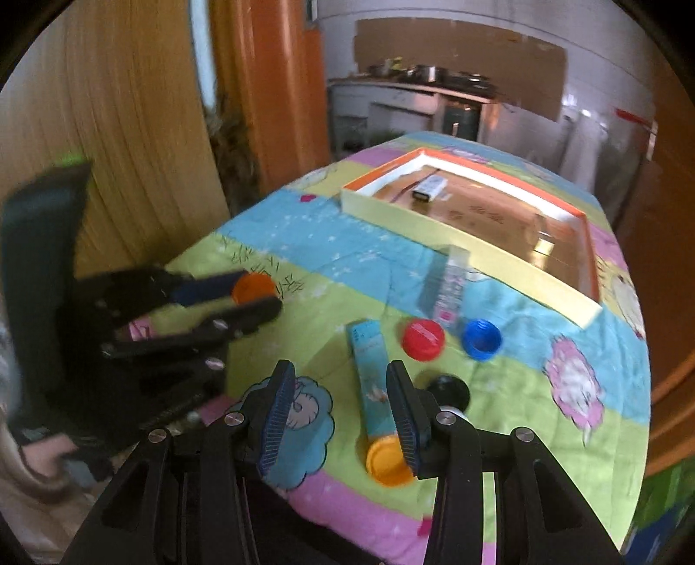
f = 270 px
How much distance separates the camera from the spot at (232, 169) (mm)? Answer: 302
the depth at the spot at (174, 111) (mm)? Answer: 194
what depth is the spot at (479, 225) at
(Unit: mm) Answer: 279
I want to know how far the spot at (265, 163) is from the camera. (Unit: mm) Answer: 340
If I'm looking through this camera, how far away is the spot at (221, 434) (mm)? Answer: 67
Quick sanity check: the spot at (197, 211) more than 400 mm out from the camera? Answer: No
